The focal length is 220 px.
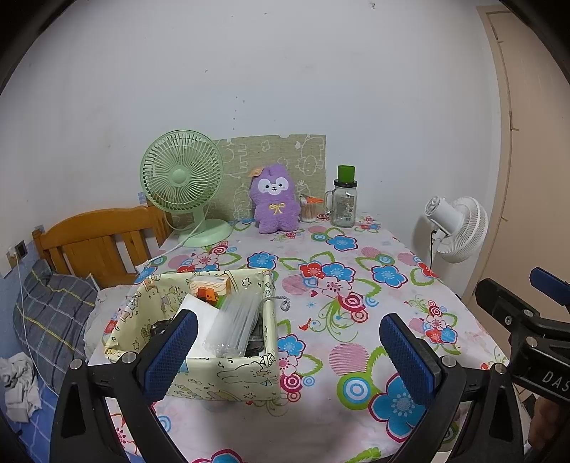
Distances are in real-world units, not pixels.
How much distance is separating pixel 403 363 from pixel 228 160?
2.360ft

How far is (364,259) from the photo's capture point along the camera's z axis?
1.628 feet

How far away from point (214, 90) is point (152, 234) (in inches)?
22.24

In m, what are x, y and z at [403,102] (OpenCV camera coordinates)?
(0.440, -0.554, 0.606)

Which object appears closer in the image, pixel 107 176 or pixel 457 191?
pixel 107 176

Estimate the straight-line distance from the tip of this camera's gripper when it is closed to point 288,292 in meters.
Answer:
0.278

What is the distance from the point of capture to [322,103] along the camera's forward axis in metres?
0.603

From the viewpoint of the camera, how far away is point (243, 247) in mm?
571

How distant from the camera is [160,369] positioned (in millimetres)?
65

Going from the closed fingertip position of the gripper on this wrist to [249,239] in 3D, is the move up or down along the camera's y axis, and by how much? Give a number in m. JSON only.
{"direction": "up", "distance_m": 0.063}

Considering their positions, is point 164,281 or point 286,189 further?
point 286,189

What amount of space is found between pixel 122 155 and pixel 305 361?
84.2 centimetres

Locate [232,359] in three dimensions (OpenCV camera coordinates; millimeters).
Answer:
(-49, 98, 173)

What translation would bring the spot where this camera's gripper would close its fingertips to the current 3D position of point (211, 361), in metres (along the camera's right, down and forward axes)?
(-0.068, 0.066, 0.039)

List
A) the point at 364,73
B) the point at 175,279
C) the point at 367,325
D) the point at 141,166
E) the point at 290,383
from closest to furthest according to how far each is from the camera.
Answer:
the point at 290,383 < the point at 175,279 < the point at 367,325 < the point at 141,166 < the point at 364,73

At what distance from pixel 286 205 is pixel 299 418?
538 mm

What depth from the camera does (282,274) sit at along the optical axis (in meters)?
0.457

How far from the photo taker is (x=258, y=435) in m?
0.178

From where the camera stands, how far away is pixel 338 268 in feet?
1.546

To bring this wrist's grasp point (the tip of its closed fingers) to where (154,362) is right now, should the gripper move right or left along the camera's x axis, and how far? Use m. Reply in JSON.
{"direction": "left", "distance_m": 0.049}

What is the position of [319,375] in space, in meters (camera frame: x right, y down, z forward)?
(0.042, 0.165, 0.250)

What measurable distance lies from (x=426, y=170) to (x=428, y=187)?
0.267ft

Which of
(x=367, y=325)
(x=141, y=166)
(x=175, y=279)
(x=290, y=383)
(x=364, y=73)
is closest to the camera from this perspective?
(x=290, y=383)

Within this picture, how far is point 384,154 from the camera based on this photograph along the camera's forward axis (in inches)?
27.70

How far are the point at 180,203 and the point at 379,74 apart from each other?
31.24 inches

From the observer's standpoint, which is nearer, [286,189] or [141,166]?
[141,166]

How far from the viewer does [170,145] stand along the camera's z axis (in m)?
0.418
